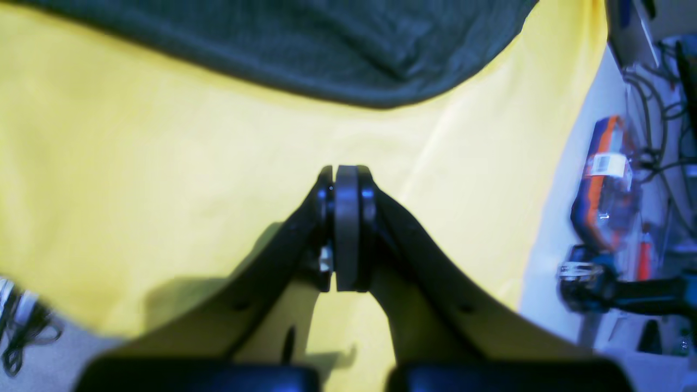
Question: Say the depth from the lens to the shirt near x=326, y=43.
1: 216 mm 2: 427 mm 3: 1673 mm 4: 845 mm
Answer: 1

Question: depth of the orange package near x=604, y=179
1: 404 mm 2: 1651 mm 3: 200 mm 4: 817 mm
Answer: 1

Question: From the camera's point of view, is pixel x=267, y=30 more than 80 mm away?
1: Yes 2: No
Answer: 1

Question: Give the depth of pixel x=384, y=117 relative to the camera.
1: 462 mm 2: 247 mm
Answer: 2

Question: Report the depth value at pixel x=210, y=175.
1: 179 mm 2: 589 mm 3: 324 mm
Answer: 1

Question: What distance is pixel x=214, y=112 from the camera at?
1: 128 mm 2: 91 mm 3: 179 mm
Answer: 3

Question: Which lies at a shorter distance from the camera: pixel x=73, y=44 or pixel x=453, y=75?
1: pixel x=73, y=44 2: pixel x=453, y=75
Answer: 1

